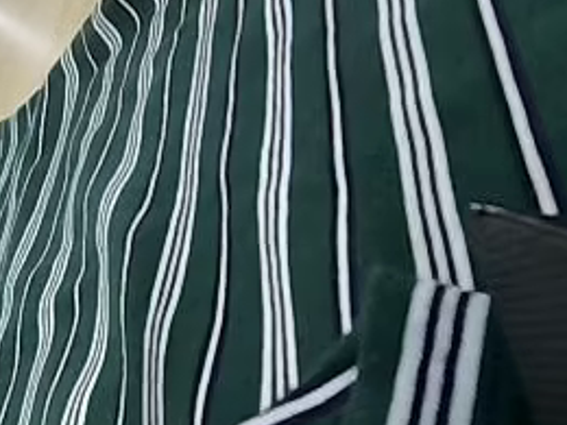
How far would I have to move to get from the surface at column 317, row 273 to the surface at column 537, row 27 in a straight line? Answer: 2.6 in
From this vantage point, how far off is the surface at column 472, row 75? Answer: 5.8 in
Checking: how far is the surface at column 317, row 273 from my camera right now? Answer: 6.0 in
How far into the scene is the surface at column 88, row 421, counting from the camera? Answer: 7.7 in
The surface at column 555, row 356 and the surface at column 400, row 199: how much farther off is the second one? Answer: 2.6 in
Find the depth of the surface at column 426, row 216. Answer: 5.5 in
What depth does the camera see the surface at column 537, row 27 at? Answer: 5.5 in
